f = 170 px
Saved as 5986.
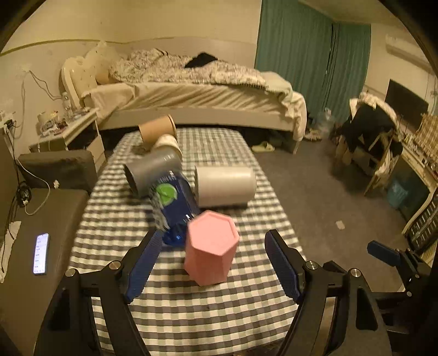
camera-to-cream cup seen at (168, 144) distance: 329 millimeters
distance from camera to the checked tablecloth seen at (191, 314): 168 millimeters
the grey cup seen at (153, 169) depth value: 284 millimeters
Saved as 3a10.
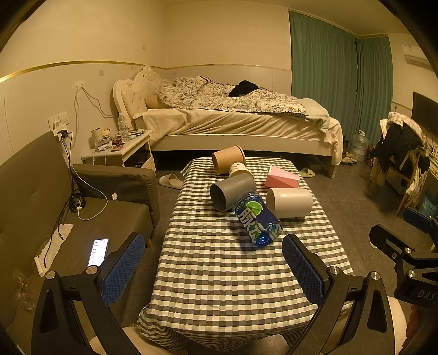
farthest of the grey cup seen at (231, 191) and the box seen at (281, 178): the box
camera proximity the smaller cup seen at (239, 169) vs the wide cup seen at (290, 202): the wide cup
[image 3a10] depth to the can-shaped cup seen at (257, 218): 297 millimeters
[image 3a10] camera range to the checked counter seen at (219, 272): 271 millimeters
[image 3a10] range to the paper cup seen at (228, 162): 508 millimeters
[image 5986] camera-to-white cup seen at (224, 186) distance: 269 millimeters
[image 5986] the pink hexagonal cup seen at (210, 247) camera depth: 150 millimeters
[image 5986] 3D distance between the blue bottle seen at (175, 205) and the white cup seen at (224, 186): 87 millimeters
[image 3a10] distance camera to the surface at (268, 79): 2226 millimeters
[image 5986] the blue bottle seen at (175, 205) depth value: 221 millimeters
